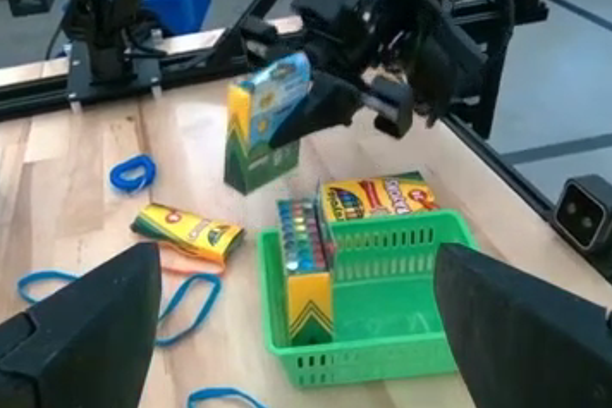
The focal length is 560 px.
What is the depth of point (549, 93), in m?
2.25
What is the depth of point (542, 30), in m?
2.75
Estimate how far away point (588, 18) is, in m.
2.80
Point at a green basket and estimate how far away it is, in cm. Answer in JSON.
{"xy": [391, 345], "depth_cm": 34.1}
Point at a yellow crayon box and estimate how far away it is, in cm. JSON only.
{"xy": [203, 238], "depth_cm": 48.1}
